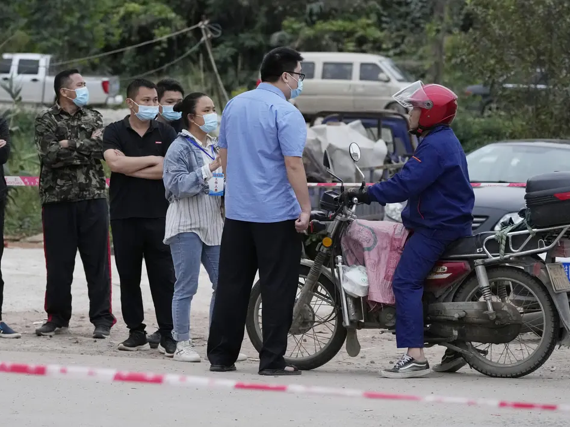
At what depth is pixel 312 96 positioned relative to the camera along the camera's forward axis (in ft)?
185

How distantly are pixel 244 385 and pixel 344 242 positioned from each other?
4.10 m

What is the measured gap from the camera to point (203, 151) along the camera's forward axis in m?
15.0

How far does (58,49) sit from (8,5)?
203 centimetres

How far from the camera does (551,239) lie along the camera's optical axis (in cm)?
1358

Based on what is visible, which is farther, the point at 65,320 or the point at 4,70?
the point at 4,70

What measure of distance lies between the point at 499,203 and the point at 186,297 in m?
7.23

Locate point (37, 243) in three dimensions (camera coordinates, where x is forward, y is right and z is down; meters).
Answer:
(28.66, -3.12, 0.38)

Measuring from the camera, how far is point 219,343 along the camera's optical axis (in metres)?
13.8

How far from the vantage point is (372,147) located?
31607 millimetres

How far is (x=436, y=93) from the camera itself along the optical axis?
13710 mm

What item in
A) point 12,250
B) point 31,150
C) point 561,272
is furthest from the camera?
point 31,150

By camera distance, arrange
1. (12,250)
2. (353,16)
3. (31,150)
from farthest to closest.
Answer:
1. (353,16)
2. (31,150)
3. (12,250)

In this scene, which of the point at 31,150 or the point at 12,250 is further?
the point at 31,150

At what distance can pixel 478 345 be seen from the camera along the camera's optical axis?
14.1m

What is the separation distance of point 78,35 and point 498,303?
54263mm

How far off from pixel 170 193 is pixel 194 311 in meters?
6.51

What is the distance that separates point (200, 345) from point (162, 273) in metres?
1.07

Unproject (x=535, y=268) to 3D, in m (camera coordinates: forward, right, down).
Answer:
(13.33, 1.47, 0.32)

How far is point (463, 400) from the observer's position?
956cm

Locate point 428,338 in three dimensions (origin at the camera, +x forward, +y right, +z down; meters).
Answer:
(13.87, 0.87, 0.76)

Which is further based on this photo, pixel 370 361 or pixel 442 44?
pixel 442 44

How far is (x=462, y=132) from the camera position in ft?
164
